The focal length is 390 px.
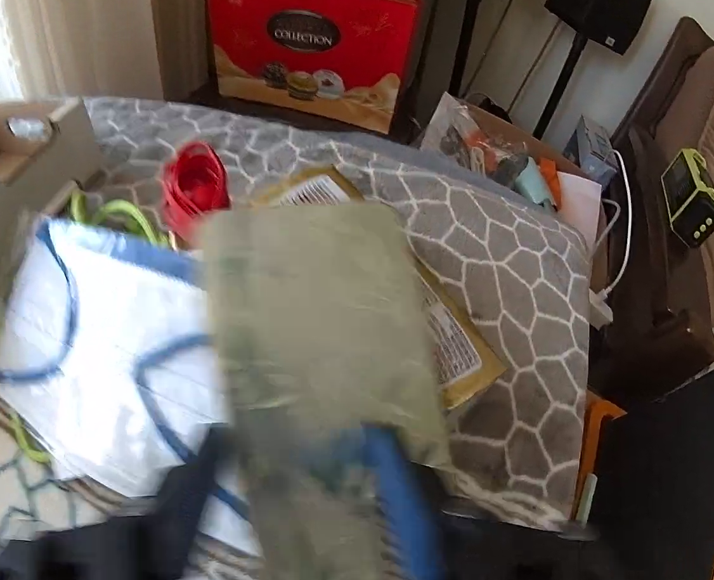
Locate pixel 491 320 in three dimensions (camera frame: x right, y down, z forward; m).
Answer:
(0.080, 0.016, 0.221)

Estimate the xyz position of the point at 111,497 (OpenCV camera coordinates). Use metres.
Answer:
(-0.105, 0.090, 0.127)

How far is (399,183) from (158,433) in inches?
8.86

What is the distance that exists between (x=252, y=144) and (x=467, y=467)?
10.05 inches

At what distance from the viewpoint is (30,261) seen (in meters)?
0.142

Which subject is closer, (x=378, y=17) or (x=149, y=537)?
(x=149, y=537)

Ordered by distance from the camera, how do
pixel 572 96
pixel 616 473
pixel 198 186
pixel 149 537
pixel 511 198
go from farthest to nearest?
pixel 572 96
pixel 511 198
pixel 616 473
pixel 198 186
pixel 149 537

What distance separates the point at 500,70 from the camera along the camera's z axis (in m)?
0.805

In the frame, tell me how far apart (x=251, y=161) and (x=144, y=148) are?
9.0cm

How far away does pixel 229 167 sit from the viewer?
25.3 cm

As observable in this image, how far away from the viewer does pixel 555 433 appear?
0.616 ft

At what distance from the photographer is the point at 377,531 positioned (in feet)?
0.358

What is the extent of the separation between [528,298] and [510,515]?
13.5 centimetres

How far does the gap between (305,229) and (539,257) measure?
0.199 meters

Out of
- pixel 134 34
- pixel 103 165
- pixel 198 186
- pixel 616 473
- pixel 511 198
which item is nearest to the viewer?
pixel 198 186

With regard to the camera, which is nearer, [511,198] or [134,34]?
[511,198]

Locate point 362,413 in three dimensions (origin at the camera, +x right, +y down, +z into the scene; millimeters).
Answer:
(2, 39, 118)

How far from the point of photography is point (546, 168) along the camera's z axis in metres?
0.622

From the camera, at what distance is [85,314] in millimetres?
129

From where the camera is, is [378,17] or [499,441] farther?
[378,17]

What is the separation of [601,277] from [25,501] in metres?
0.712

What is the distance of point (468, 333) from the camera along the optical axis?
0.148m

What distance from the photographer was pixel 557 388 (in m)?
0.204
